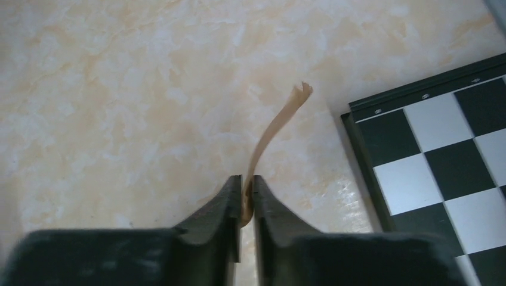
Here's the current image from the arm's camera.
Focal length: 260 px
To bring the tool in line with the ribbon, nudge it right.
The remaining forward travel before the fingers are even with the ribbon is 8.3 centimetres.
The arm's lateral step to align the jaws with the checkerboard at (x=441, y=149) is 13.8 centimetres to the right.
